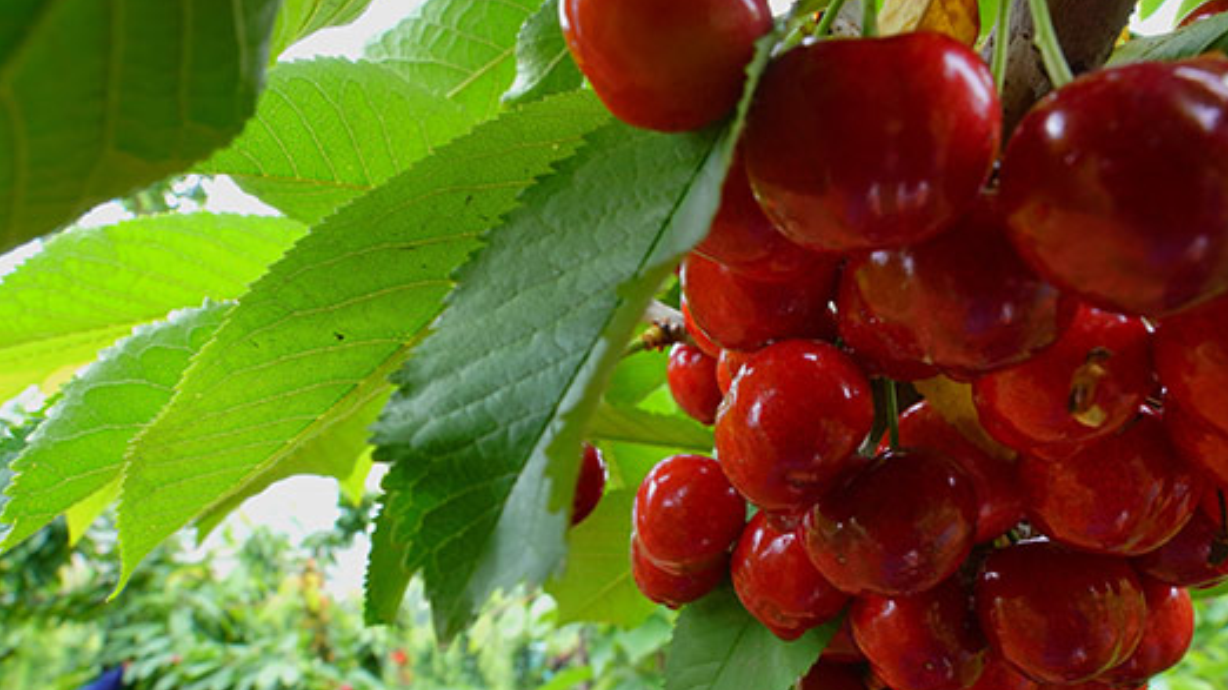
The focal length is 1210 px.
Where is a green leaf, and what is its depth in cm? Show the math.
Location: (332, 319)
Endpoints: (121, 531), (591, 97)
Size in the image = √((591 - 121)² + (531 - 97)²) = 640 px
True size ≈ 8.0 cm
Depth = focal length × true size / size in the image = 1210 × 8.0 / 640 = 15.1 cm
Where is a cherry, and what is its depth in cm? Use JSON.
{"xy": [1165, 182], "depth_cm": 9.7}
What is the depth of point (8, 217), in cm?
8.5
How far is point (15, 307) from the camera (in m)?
0.202
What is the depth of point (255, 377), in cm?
15.2
